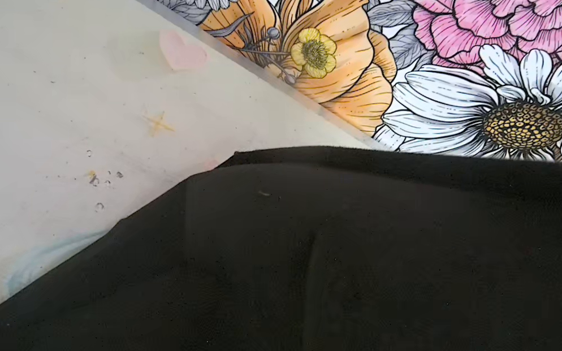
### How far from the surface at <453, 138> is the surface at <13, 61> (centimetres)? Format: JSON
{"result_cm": 50.3}

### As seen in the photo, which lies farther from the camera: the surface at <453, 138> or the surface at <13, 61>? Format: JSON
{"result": "surface at <453, 138>"}

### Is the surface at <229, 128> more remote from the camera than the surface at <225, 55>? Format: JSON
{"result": false}

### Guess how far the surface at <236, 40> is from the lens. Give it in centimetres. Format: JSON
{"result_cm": 48.6}

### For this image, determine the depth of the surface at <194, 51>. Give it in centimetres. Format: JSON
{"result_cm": 43.6}

